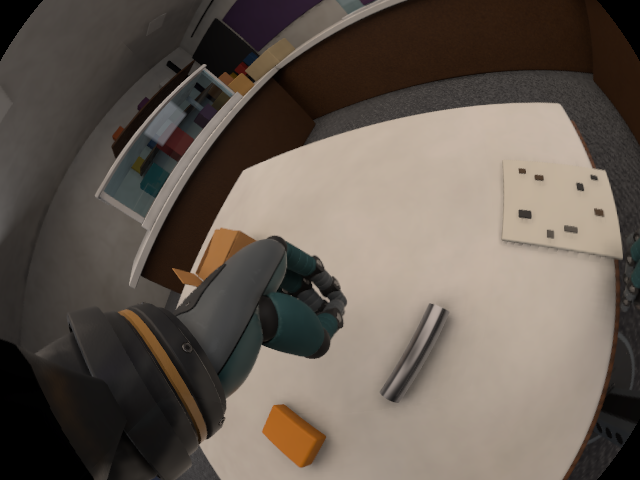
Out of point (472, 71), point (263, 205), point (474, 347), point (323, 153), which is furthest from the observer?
point (472, 71)

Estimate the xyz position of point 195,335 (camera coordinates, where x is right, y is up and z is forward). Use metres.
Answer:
(-0.044, -0.034, 0.064)

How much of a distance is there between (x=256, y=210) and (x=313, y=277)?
0.49 metres

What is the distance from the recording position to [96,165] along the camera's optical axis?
8.010 ft

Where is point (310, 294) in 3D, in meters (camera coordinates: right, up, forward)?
(-0.008, -0.045, 0.180)

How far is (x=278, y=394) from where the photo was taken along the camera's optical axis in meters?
0.28

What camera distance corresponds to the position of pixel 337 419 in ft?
0.70

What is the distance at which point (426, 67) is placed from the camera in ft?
5.24

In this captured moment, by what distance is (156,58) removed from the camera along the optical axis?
8.540 ft

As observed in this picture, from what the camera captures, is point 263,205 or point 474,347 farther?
point 263,205

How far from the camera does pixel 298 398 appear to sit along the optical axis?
0.26 meters

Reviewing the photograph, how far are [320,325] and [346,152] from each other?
1.430 feet

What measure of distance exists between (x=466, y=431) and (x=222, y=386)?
237 mm

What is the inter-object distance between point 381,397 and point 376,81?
9.075ft

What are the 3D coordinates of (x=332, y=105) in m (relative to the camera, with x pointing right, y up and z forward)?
(0.169, 1.821, 2.610)

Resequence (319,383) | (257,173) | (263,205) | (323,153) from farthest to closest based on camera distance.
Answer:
(257,173)
(263,205)
(323,153)
(319,383)

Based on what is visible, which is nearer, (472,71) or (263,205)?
(263,205)

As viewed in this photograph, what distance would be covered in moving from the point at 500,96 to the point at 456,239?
2.01 metres

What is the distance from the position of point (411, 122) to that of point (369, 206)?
0.22 metres

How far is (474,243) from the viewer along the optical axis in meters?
0.22

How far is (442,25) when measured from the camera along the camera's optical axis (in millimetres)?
1086

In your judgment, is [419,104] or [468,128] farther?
[419,104]

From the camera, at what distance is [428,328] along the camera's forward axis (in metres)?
0.19
